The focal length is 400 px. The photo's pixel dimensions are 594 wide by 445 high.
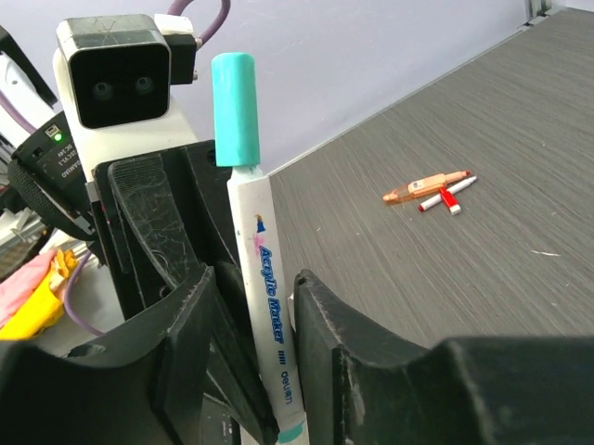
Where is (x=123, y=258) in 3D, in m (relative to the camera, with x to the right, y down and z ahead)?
(-0.077, 0.016, 0.172)

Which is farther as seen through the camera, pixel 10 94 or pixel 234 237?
pixel 10 94

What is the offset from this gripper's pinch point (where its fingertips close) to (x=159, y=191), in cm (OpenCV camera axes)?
(-4.0, -3.3, 1.3)

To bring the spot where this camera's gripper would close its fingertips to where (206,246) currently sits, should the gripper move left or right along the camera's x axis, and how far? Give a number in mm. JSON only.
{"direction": "left", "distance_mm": 23}

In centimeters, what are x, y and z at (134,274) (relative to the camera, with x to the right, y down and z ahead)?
(-7.3, 2.3, 17.3)

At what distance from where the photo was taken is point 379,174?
0.64 m

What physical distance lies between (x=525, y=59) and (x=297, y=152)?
43.2 cm

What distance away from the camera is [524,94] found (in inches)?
24.41

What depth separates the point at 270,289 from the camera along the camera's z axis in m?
0.12

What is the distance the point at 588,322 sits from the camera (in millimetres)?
369

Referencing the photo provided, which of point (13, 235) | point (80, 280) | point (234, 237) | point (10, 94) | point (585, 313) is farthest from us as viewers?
point (13, 235)

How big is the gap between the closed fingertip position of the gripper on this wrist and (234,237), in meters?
0.02

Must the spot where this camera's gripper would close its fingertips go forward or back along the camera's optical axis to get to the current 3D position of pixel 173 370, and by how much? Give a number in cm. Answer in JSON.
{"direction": "back", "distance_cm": 6.9}

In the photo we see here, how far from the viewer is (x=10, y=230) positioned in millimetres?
1254

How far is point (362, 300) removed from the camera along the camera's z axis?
490 millimetres

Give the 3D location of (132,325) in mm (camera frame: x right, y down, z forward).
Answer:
(-37, 23, 87)

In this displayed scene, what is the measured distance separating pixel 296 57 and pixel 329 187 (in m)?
0.27

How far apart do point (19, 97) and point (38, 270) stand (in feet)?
2.09

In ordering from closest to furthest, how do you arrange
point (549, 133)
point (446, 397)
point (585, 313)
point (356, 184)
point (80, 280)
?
1. point (446, 397)
2. point (585, 313)
3. point (549, 133)
4. point (356, 184)
5. point (80, 280)

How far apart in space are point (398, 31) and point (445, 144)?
0.957 feet

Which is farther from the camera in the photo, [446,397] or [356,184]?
[356,184]

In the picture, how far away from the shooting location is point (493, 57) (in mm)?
725

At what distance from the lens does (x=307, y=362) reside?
109 mm

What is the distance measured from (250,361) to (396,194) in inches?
18.86

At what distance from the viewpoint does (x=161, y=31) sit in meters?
0.17

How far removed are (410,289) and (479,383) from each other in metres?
0.46

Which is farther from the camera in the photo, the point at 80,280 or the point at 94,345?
the point at 80,280
